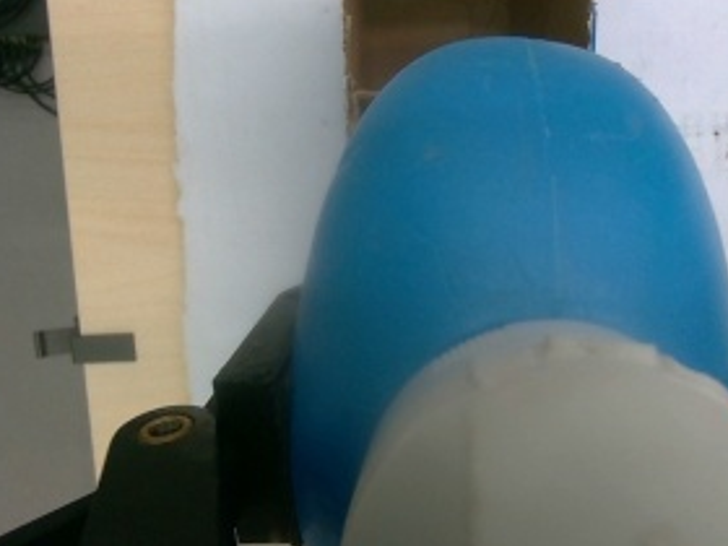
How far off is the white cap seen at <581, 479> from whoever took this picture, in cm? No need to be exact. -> 5cm.
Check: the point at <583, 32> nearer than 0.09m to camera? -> No.
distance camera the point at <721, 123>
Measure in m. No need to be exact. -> 0.37m.
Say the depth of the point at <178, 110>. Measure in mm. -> 405mm.
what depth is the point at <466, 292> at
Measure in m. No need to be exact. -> 0.08m.
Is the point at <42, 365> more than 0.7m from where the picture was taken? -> Yes.
